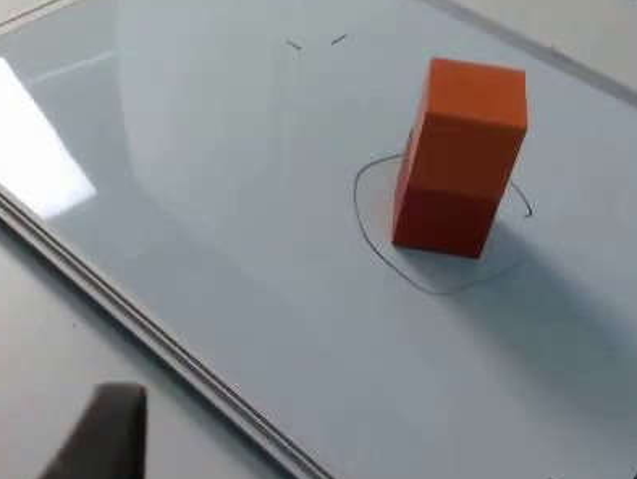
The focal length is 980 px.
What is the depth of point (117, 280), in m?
0.535
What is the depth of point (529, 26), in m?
0.750
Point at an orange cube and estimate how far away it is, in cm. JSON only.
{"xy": [471, 122], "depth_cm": 48.6}
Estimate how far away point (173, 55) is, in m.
0.692
